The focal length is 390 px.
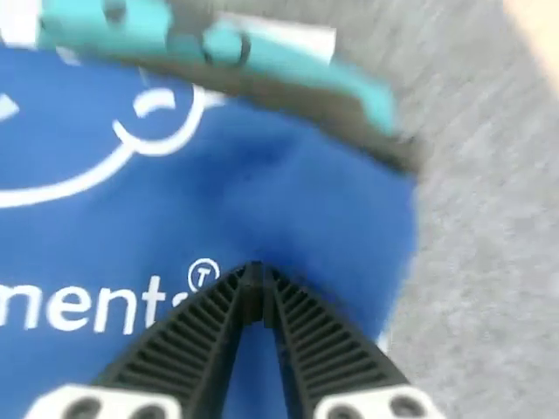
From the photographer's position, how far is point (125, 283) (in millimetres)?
140

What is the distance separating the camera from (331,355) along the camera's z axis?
0.304 ft

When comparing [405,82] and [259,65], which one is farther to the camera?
[405,82]

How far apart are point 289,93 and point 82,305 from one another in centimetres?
11.8

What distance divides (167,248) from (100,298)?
0.028 m

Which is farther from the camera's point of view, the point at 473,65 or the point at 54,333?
the point at 473,65

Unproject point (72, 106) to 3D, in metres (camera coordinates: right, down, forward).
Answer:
(-0.077, -0.037, 0.143)

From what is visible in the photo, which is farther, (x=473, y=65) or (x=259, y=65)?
(x=473, y=65)

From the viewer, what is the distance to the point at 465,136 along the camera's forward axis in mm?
213

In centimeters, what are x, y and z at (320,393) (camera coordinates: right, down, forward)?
(0.7, 3.8, 8.2)

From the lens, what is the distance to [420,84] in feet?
0.694

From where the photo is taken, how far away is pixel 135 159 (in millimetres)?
147

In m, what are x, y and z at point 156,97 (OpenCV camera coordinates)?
(-0.050, -0.043, 0.151)

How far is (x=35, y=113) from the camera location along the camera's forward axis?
0.456 feet

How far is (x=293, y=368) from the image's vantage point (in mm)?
89

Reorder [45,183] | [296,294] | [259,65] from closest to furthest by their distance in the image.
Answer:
[296,294] < [45,183] < [259,65]

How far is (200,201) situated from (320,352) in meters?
0.078

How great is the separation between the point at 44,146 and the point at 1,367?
0.074m

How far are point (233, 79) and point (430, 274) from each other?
13.8 centimetres

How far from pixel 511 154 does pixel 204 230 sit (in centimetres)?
17.4

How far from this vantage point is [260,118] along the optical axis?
0.157m

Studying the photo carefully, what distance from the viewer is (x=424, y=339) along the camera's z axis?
205 mm

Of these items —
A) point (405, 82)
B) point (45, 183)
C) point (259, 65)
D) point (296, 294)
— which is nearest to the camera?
point (296, 294)
